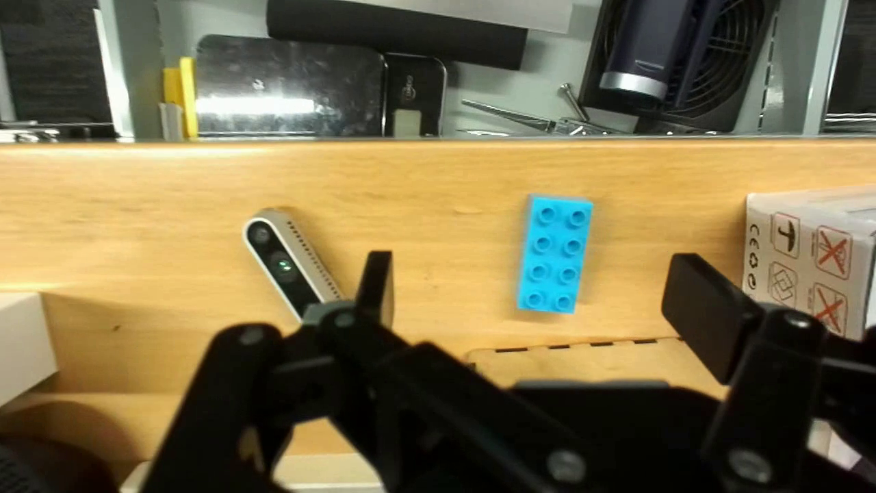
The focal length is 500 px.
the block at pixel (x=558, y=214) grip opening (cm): 3.6
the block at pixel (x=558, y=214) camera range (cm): 29.4
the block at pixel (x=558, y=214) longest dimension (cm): 7.1
